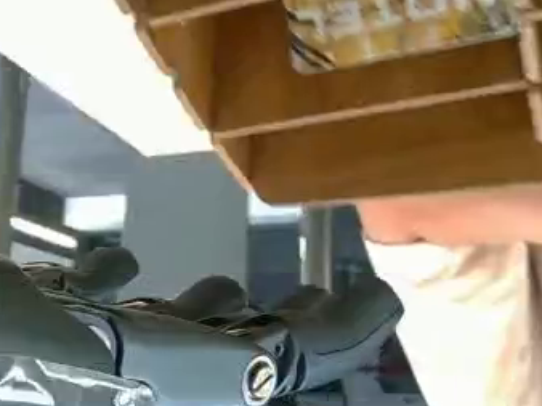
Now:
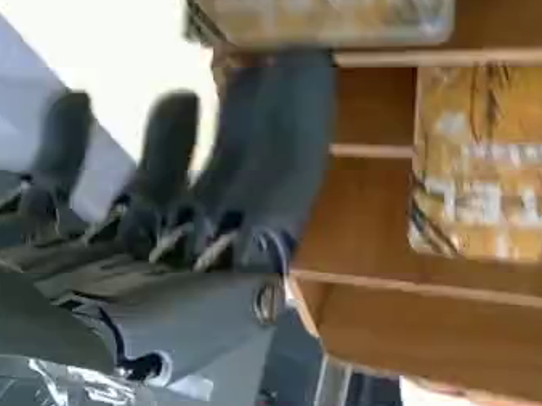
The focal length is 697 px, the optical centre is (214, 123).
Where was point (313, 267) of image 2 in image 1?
[234, 126]
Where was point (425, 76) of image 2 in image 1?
out of view
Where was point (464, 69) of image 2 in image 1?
out of view
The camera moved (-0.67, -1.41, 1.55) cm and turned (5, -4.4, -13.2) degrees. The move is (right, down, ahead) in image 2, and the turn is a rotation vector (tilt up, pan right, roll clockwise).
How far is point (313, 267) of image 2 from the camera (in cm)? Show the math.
Same point in image 1: (234, 126)
Lens distortion: small
Without the rotation = (234, 126) rotated by (-5, 4.4, 13.2) degrees = (279, 197)
Shift in y = 197 - 267 = -70 px
Pixels from centre = 197 - 123 = 74 px
Depth = (focal length * move down - pixels from centre * move ahead) / shift = (697 * (-1.41) - 74 * 1.55) / (-70) = (-982.77 - 114.7) / (-70) = -1097.47 / (-70) = 15.7 cm
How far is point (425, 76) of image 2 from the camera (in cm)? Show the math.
Same point in image 1: out of view, so can't triangulate
Estimated depth: about 11.9 cm
